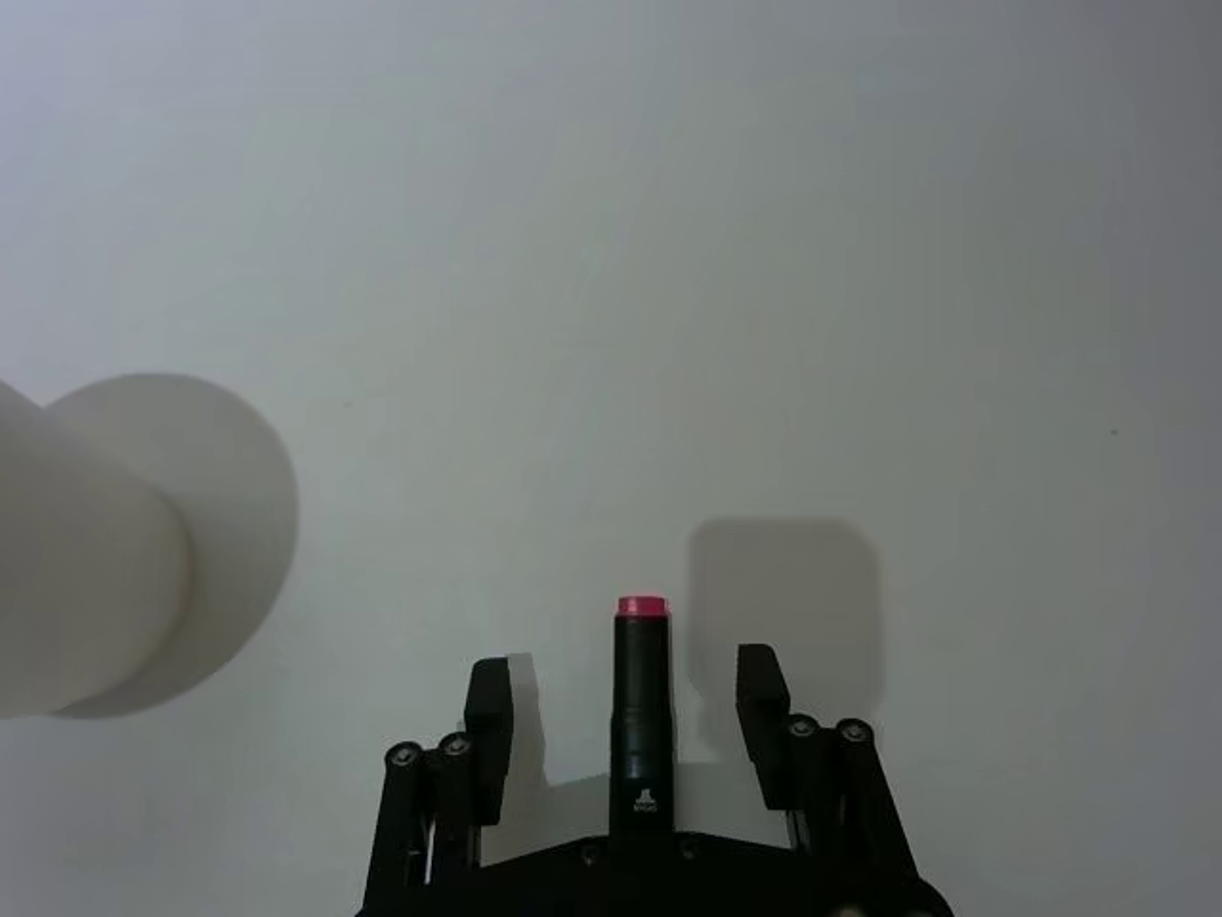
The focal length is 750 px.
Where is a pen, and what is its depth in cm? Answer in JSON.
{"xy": [644, 669], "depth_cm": 18.4}
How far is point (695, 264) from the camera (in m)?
0.226
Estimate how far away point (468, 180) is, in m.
0.232
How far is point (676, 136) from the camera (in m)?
0.237
